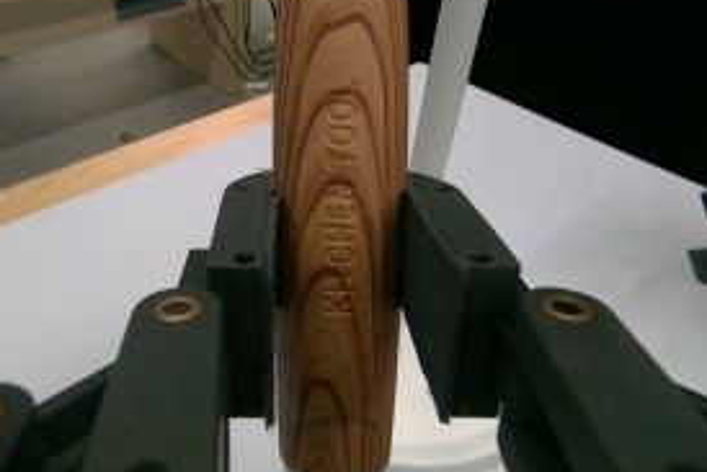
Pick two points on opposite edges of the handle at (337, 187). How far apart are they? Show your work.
Real span ≈ 2.2 cm
Edges: (280, 186), (404, 189)
Span in the image = √((404 - 280)² + (189 - 186)²) = 124 px
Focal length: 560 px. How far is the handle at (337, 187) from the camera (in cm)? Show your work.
Depth = focal length × real span / span in the image = 560 × 2.2 / 124 = 9.9 cm
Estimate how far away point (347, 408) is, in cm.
10.2
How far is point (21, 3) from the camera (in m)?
1.34
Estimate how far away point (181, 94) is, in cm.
189.8
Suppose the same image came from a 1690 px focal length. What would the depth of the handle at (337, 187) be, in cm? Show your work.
Depth = focal length × real span / span in the image = 1690 × 2.2 / 124 = 30.0 cm
